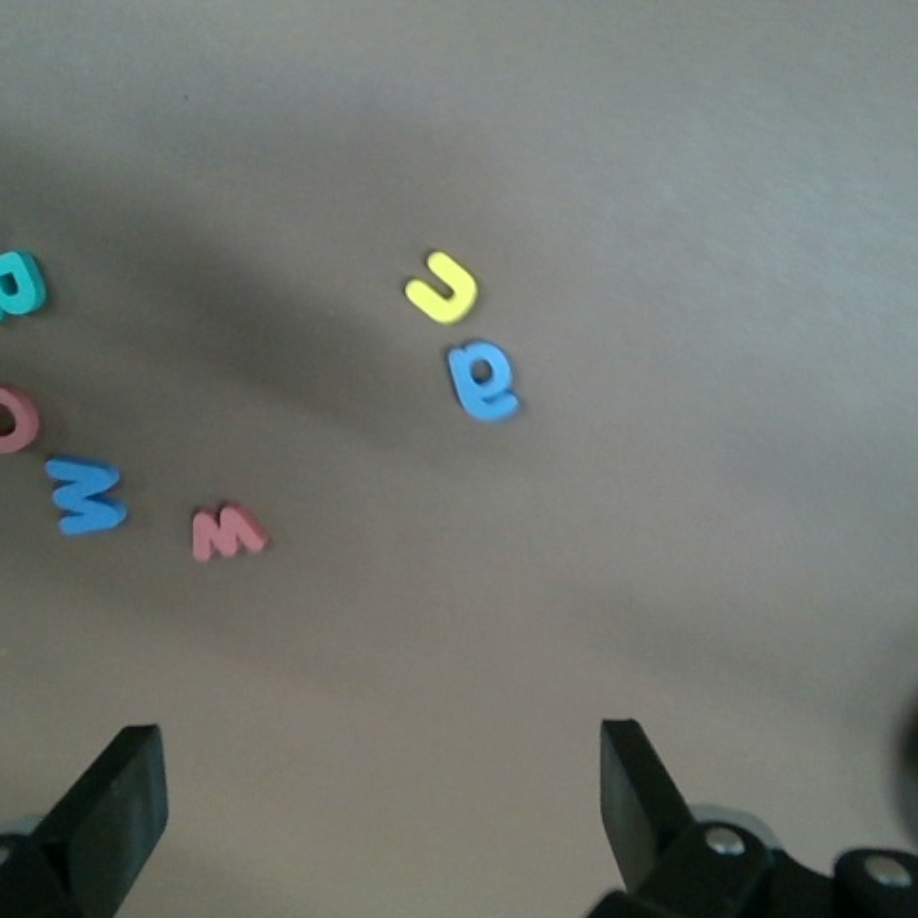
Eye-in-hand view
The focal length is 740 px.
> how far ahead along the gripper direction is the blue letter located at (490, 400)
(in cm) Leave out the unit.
16.3
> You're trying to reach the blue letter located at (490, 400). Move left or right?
right
